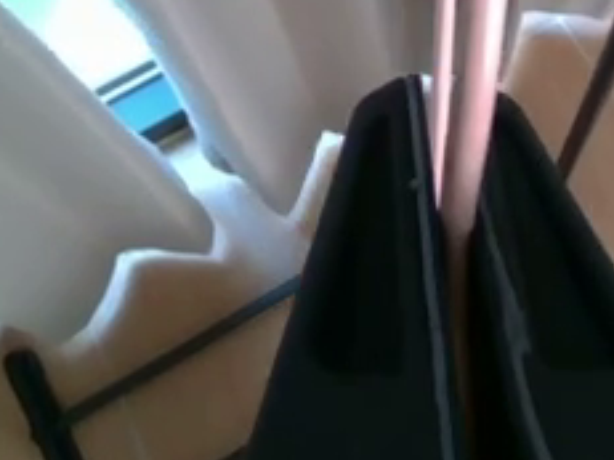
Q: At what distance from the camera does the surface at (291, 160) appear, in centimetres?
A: I'd say 114 cm.
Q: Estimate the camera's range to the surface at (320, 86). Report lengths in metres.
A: Estimated at 1.07 m.
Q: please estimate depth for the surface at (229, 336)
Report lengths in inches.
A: 49 in, roughly.
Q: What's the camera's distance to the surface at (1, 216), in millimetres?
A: The surface at (1, 216) sits about 949 mm away.
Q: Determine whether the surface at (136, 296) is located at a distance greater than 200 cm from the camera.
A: No.
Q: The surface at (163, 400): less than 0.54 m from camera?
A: No.
